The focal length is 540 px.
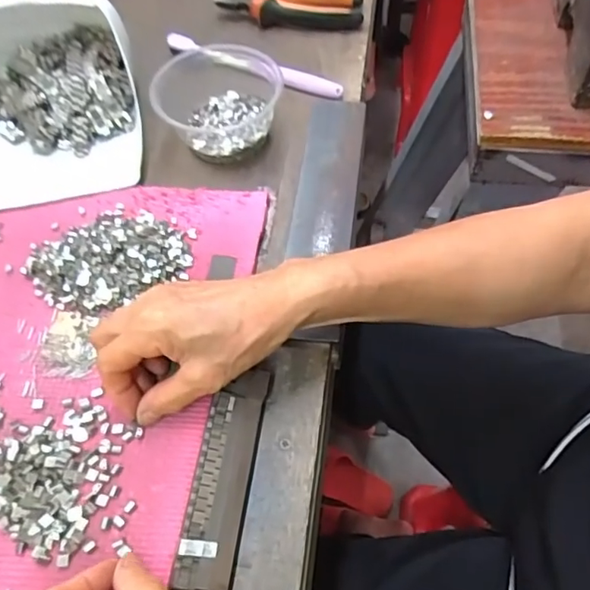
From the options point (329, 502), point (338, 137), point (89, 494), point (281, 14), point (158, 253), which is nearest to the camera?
point (89, 494)

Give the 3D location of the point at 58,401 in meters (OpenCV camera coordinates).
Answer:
(-0.154, 0.070, 0.358)

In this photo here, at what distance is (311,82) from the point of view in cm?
51.2

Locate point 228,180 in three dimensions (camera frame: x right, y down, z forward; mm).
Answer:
(-57, -99, 474)

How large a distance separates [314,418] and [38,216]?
28.2 centimetres

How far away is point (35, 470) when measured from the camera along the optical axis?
0.33 metres

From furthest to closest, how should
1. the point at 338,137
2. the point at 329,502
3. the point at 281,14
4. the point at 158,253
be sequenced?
the point at 329,502 → the point at 281,14 → the point at 338,137 → the point at 158,253

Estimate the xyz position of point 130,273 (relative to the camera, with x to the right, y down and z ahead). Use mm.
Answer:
(-118, -15, 397)

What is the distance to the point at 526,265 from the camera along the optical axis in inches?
13.04

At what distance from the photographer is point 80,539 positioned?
1.022 ft

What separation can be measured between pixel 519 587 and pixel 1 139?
58.2 cm

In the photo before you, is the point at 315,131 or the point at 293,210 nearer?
the point at 293,210

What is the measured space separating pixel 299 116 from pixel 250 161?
0.07 meters

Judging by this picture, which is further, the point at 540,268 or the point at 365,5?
the point at 365,5

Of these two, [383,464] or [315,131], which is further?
[383,464]

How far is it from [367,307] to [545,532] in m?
0.23

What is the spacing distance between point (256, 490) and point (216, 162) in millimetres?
281

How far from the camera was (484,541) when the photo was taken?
0.50m

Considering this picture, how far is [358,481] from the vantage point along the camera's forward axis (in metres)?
0.98

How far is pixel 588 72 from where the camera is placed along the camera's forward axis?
0.50 metres

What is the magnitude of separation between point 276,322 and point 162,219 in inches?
6.71

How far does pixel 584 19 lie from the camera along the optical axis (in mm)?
517

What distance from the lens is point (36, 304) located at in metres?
0.40
